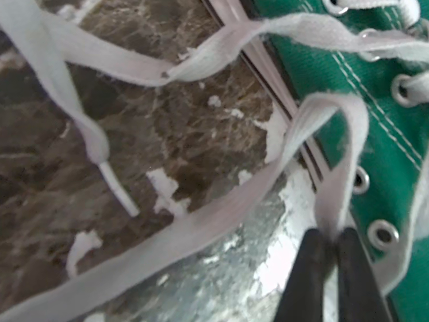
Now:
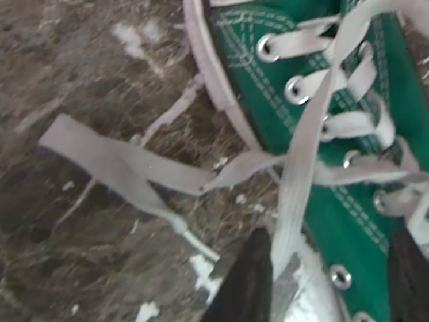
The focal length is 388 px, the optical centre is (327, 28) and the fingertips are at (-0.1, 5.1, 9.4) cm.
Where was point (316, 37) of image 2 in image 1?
out of view
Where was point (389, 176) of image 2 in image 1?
[423, 49]
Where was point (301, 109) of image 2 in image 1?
out of view
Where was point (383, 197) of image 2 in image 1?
[405, 83]
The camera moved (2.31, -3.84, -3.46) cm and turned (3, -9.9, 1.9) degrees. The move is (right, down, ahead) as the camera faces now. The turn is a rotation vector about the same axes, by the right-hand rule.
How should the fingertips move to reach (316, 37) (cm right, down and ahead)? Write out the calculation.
Match in image 1: out of view, so can't triangulate
Estimated depth ≈ 14.8 cm
Right of the camera = (x − centre x) × depth ÷ focal length = (316 − 327) × 14.8 ÷ 388 = -0.4 cm
Down from the camera = (y − centre y) × depth ÷ focal length = (37 − 28) × 14.8 ÷ 388 = 0.3 cm
From the fingertips = (right, down, depth) − fingertips = (-0.4, 0.3, 14.8) − (-0.1, 5.1, 9.4) = (-0.3, -4.8, 5.4) cm
Is that point where the fingertips would close? no
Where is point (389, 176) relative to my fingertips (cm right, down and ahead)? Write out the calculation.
Match in image 1: (423, 49)
Lens distortion: small
With the camera's turn undone = (423, 49) rotated by (-3, 9.9, -1.9) degrees = (500, 67)
Disparity in x = 500 − 389 = 111 px
Pixels from centre = 500 − 327 = 173 px
Depth = (focal length × move right − pixels from centre × move ahead) ÷ disparity = (388 × 2.31 − 173 × (-3.46)) ÷ 111 = (896.28 − (-598.58)) ÷ 111 = 1494.86 ÷ 111 = 13.5 cm
Right of the camera ≈ 2.2 cm
Down from the camera ≈ 4.8 cm
From the fingertips = (right, down, depth) − fingertips = (2.2, 4.8, 13.5) − (-0.1, 5.1, 9.4) = (2.3, -0.3, 4.1) cm
Is that point where the fingertips would close? no
